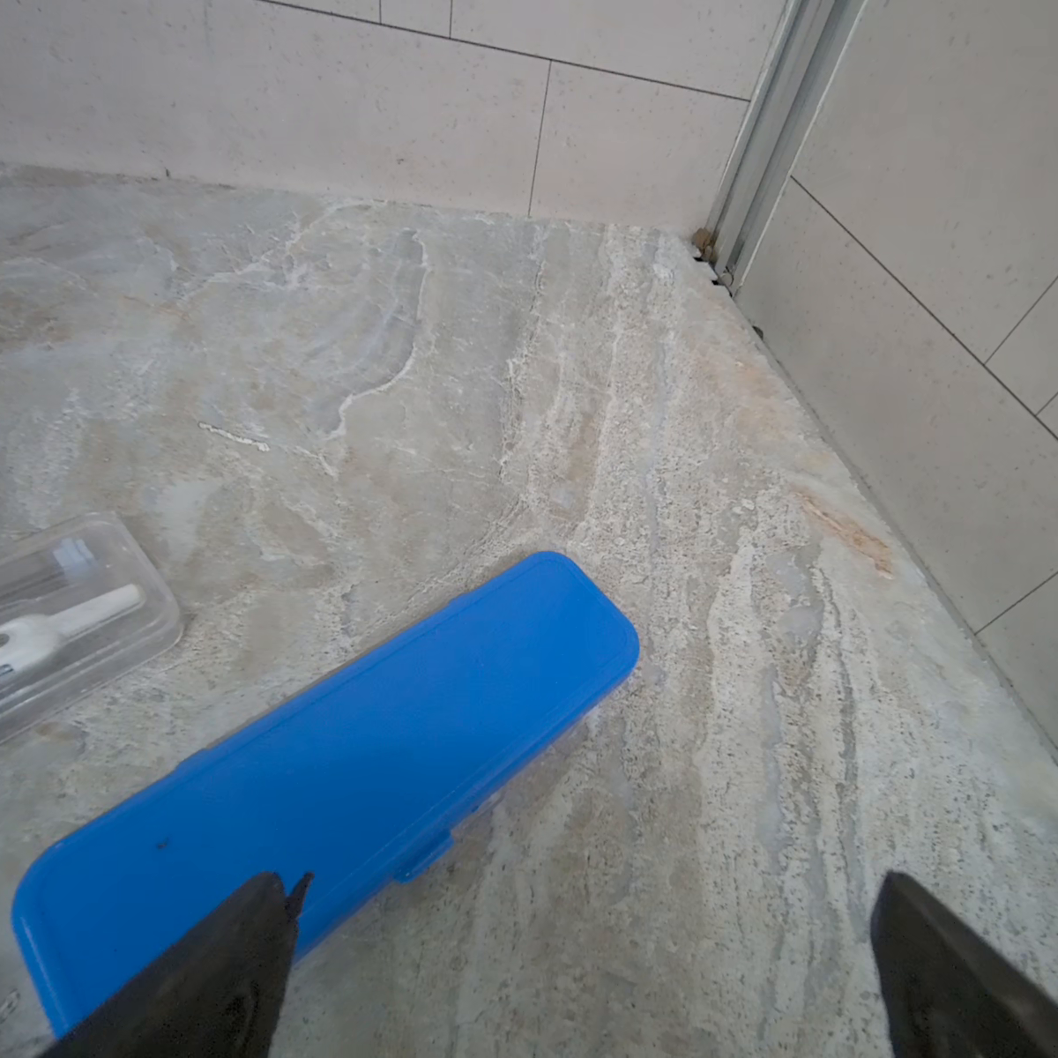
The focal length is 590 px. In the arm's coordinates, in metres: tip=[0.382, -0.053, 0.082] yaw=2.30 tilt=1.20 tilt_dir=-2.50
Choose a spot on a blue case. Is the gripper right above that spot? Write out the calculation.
Blue case: pixel (341, 787)
Going straight down, the gripper lands at: (522, 969)
Gap right in the picture: about -0.049 m
Gap up in the picture: about 0.031 m
Picture right, in the arm's axes = (cos(yaw), sin(yaw)) = (cos(2.30), sin(2.30)) = (-0.666, 0.746)
Picture up, in the arm's axes = (-sin(yaw), cos(yaw)) = (-0.746, -0.666)
Move = gap right * picture right + gap up * picture up = -0.049 * (-0.666, 0.746) + 0.031 * (-0.746, -0.666) = (0.010, -0.057) m
Goal = tip + move = (0.382, -0.053) + (0.010, -0.057) = (0.392, -0.110) m
Distance to move = sqrt(0.010^2 + (-0.057)^2) = 0.058 m
Lined up (within 0.02 m)? 0.058 >= 0.02, so no
